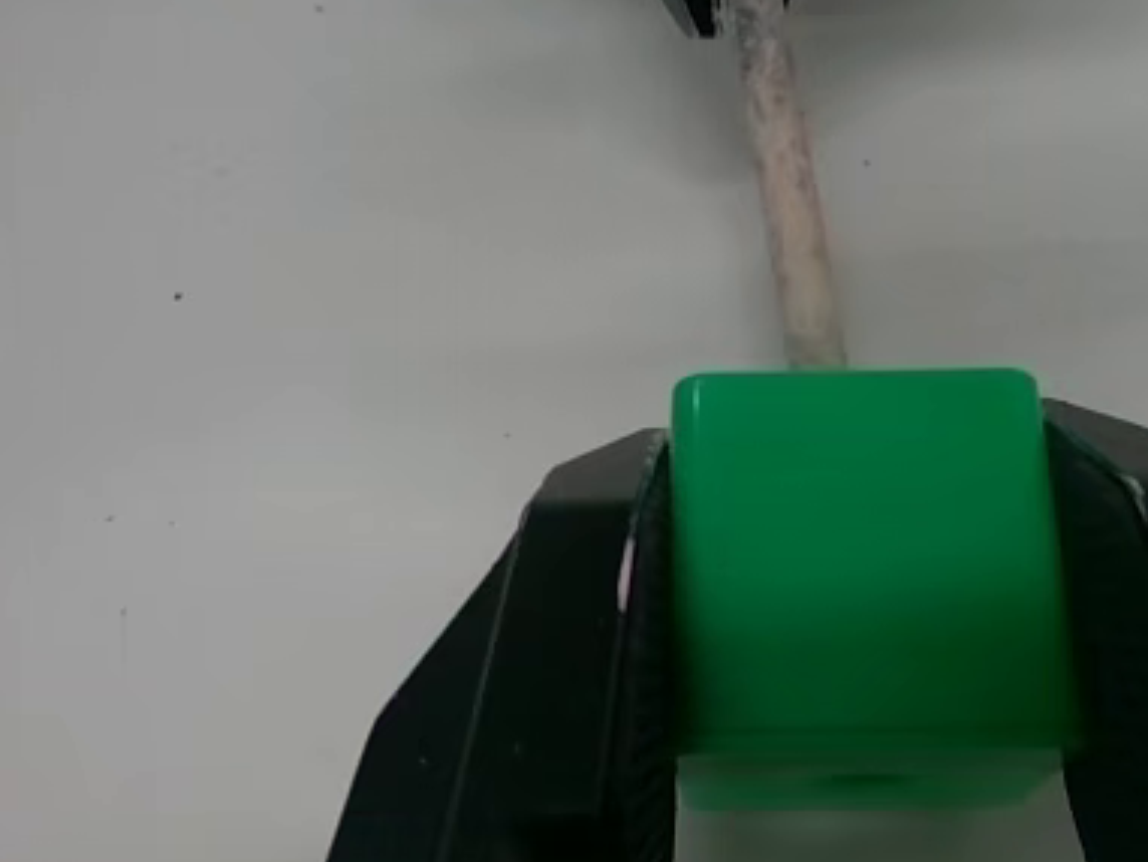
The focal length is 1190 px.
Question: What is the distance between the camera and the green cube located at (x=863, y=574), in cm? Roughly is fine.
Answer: 8 cm

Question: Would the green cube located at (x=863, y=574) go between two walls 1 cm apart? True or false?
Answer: False

